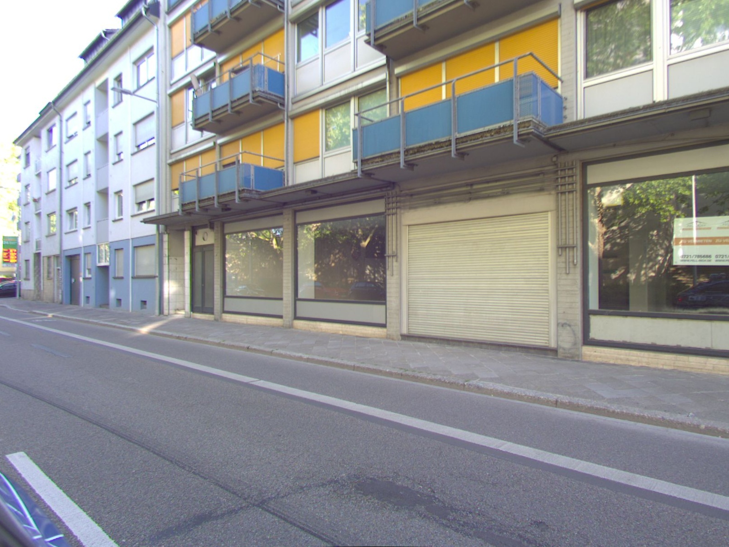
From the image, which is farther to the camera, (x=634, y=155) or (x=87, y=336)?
(x=87, y=336)

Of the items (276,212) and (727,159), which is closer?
(727,159)

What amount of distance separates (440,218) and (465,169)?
3.73 feet

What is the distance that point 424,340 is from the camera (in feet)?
32.6

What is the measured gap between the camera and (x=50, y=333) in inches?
572

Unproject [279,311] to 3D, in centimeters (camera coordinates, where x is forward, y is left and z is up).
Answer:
(1372, 255, -110)

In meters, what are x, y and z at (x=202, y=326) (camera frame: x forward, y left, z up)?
(14.92, 5.26, -1.66)

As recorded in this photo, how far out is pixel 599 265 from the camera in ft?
26.6

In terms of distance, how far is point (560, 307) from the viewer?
7.92 m

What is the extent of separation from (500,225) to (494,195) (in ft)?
1.95

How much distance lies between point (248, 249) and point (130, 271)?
8.10m

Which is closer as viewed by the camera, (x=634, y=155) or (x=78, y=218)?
(x=634, y=155)

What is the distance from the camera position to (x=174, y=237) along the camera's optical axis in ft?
61.9

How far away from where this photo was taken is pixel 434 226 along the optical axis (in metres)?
9.90

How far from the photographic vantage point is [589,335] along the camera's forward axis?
760cm

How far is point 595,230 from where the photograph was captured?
7969mm

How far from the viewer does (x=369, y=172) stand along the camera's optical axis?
939cm

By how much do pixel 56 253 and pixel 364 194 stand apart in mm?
28005

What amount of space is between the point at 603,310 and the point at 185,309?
582 inches

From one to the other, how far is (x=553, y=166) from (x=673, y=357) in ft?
11.9

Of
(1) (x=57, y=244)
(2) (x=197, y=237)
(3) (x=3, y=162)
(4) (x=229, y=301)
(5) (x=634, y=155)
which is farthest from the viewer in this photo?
(3) (x=3, y=162)

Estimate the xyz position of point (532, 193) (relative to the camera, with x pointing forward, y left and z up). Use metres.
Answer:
(8.31, -3.11, 1.43)

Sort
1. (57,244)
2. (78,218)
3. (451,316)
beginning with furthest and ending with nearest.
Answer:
1. (57,244)
2. (78,218)
3. (451,316)
